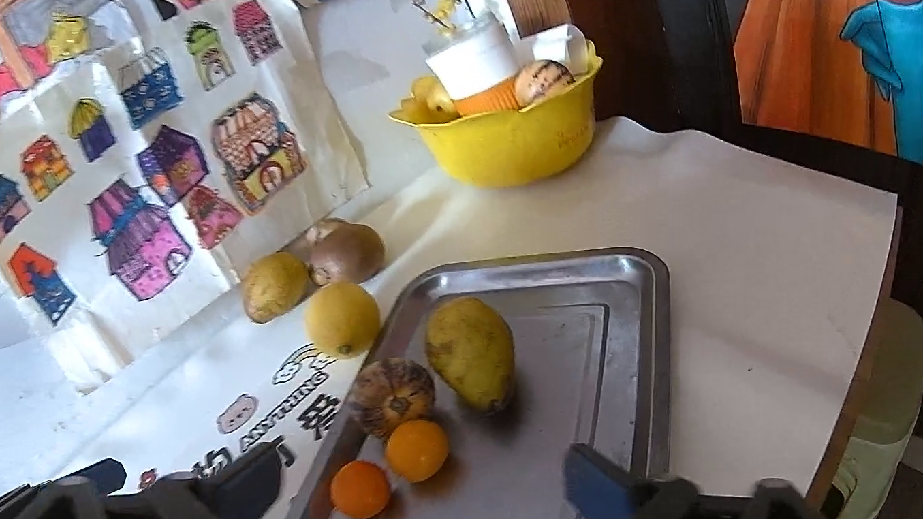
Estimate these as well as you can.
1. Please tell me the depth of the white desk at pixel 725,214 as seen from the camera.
13.5 in
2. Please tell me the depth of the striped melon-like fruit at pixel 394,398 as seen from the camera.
11.3 in
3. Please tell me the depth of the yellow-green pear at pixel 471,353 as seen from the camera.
11.1 in
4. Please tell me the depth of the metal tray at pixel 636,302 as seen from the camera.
12.3 in
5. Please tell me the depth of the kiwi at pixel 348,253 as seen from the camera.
17.0 in
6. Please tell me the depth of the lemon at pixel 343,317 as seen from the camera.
14.0 in
